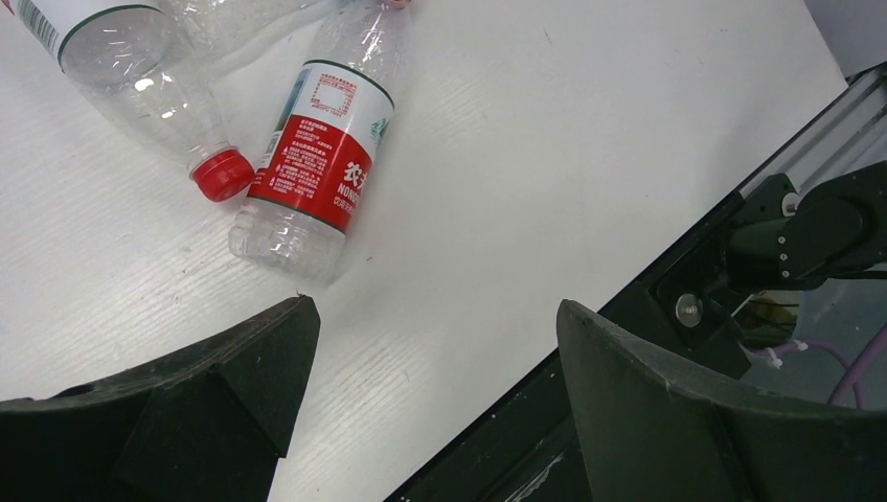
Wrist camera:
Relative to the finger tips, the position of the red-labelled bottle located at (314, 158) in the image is higher.
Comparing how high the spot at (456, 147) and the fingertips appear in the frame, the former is higher.
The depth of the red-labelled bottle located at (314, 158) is 26cm.
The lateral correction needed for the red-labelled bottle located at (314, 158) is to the left.
